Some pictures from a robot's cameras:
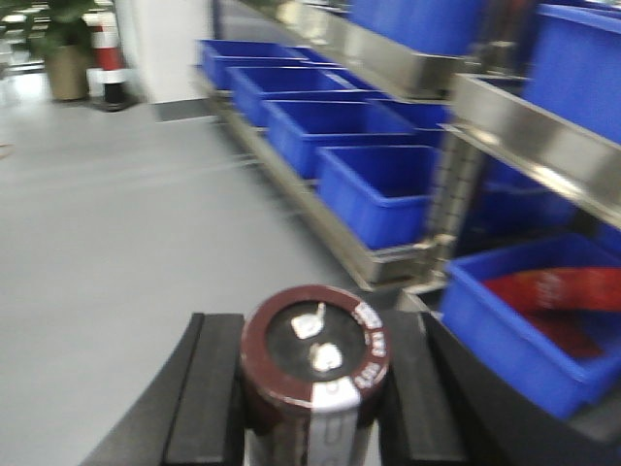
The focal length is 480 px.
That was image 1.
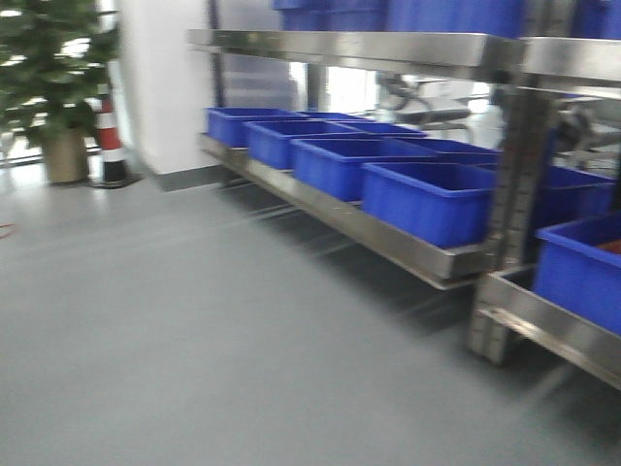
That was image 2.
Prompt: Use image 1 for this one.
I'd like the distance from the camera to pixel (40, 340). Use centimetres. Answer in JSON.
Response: {"value_cm": 143.3}

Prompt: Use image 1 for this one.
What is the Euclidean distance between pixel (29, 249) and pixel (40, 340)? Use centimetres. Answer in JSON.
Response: {"value_cm": 48.2}

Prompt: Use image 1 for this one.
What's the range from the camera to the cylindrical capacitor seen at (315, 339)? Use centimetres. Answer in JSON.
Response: {"value_cm": 10.4}

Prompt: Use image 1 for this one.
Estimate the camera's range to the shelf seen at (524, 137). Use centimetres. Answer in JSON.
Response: {"value_cm": 81.4}

